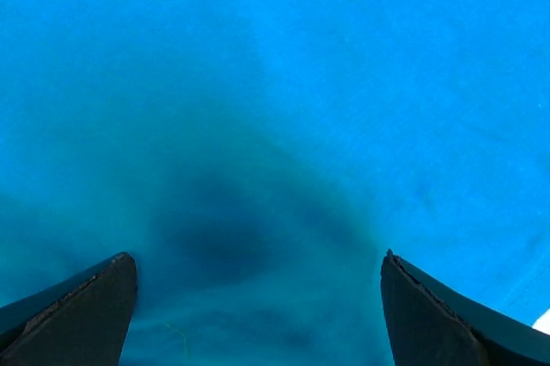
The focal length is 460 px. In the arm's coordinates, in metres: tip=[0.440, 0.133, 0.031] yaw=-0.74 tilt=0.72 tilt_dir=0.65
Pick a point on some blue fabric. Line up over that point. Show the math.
Blue fabric: at (251, 112)
Where the gripper would land: (253, 254)
Gap right in the picture: about -0.001 m
Gap up in the picture: about 0.049 m
Picture right, in the arm's axes = (cos(yaw), sin(yaw)) = (cos(-0.74), sin(-0.74)) = (0.738, -0.674)
Picture up, in the arm's axes = (-sin(yaw), cos(yaw)) = (0.674, 0.738)
Move = gap right * picture right + gap up * picture up = -0.001 * (0.738, -0.674) + 0.049 * (0.674, 0.738) = (0.032, 0.037) m
Goal = tip + move = (0.440, 0.133) + (0.032, 0.037) = (0.472, 0.170) m
Distance to move = sqrt(0.032^2 + 0.037^2) = 0.049 m
Lined up already (within 0.02 m)? 0.049 >= 0.02, so no
